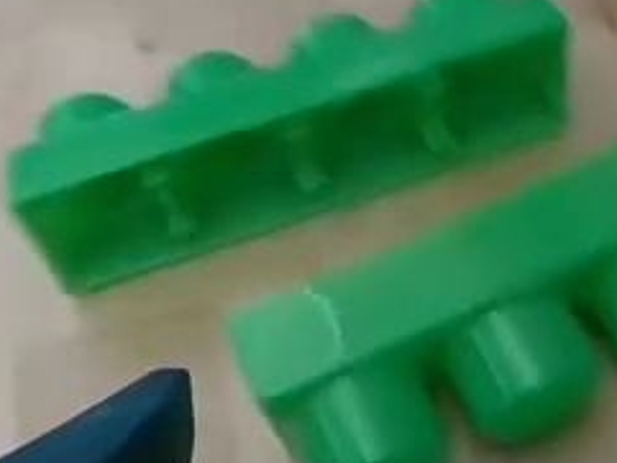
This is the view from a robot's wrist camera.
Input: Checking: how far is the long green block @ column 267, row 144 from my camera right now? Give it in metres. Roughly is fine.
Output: 0.18
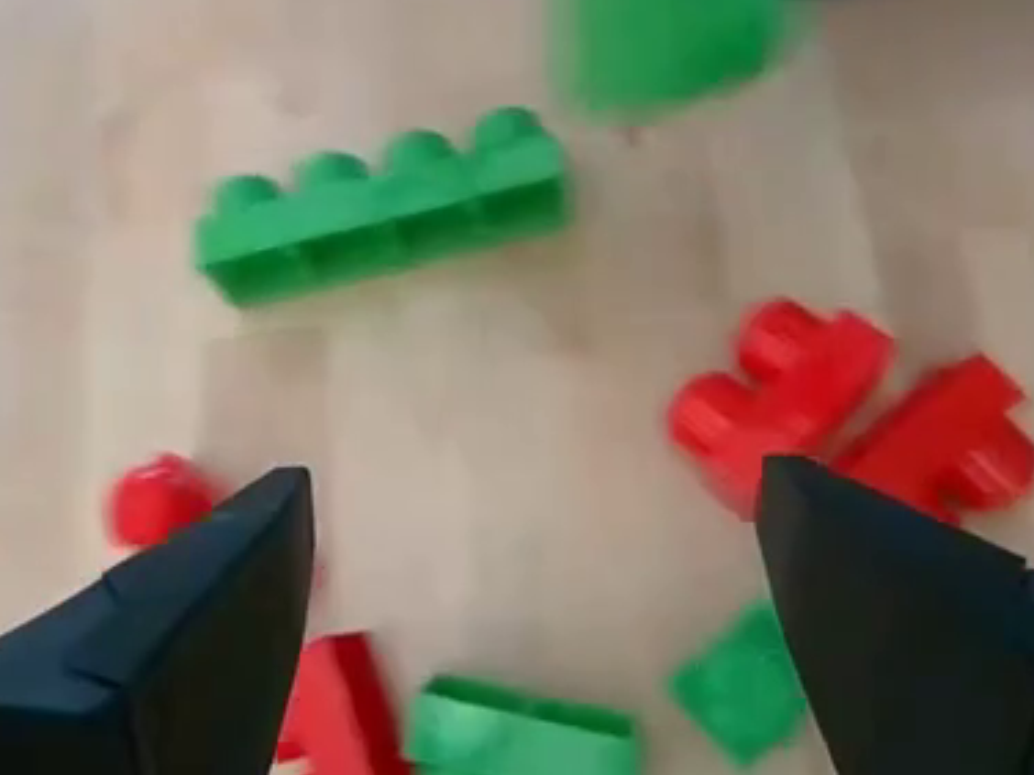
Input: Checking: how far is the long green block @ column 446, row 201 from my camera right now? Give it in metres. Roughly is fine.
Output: 0.29
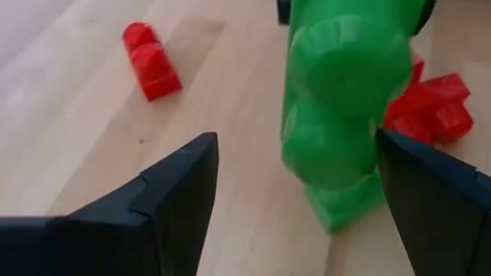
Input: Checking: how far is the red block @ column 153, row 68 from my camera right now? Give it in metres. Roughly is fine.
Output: 0.27
